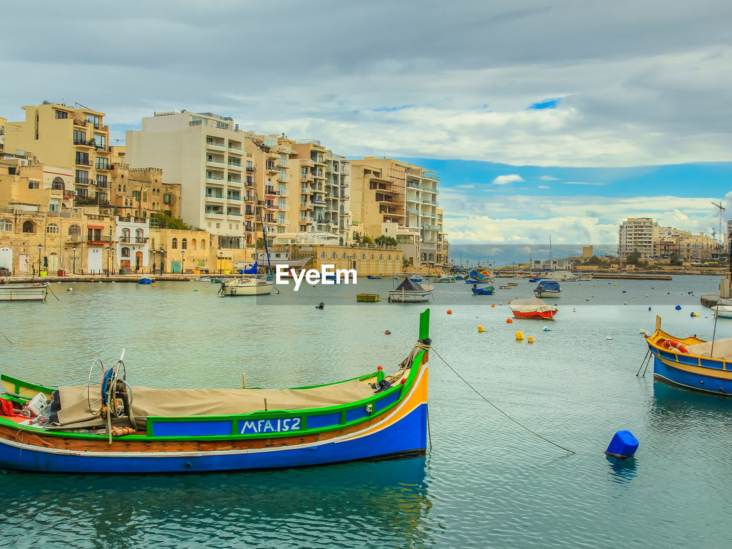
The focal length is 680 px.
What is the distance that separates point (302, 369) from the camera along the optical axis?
2839 centimetres

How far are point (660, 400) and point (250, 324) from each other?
2994cm

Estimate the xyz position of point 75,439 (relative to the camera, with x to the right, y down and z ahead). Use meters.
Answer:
(-5.90, 3.36, 13.93)

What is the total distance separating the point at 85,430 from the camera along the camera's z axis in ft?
46.7

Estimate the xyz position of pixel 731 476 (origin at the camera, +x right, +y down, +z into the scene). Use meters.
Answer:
(8.43, 4.67, 15.54)

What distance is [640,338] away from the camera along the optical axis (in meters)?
42.0

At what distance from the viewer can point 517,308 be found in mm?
54324

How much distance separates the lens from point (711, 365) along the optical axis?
23198 millimetres

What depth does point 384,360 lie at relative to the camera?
102ft

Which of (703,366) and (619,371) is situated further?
(619,371)

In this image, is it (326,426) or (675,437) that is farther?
(675,437)

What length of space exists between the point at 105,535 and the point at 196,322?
114 feet

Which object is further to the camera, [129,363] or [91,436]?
[129,363]

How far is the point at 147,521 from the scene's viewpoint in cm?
1269

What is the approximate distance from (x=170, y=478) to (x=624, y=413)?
46.5 ft

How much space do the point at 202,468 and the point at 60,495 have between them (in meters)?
2.76

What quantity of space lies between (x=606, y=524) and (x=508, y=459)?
12.3ft

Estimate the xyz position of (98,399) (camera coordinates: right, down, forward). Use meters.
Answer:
(-5.61, 2.62, 14.39)

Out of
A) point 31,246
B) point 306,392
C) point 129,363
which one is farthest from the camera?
point 31,246

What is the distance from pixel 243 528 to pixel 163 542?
55.1 inches

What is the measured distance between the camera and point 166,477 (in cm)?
1446

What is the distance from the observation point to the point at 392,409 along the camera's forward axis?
15264mm

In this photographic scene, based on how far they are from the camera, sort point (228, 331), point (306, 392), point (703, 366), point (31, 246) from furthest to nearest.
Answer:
point (31, 246), point (228, 331), point (703, 366), point (306, 392)
